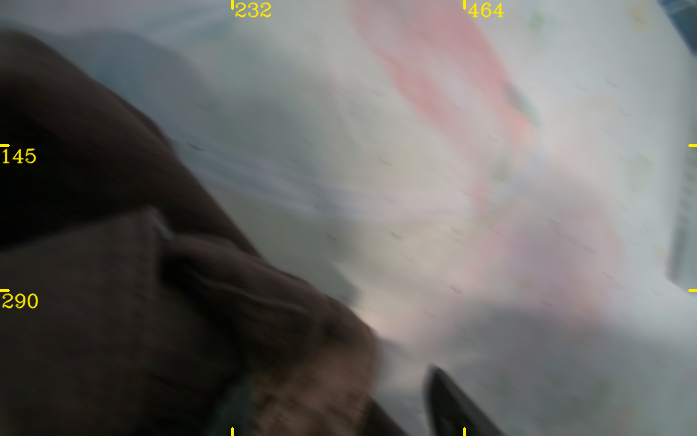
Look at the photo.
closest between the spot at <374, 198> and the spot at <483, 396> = The spot at <374, 198>
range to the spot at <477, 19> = 16.0 centimetres
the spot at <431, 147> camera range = 15.4 centimetres
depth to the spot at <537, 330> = 20.6 centimetres
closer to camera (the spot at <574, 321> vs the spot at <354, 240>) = The spot at <354, 240>
